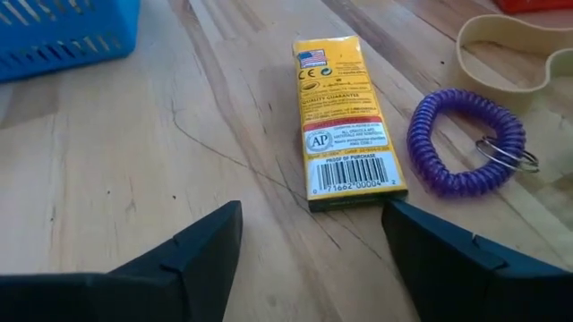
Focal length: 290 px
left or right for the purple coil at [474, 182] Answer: Right.
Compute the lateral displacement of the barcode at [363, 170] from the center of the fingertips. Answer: Right by 1.3 cm.
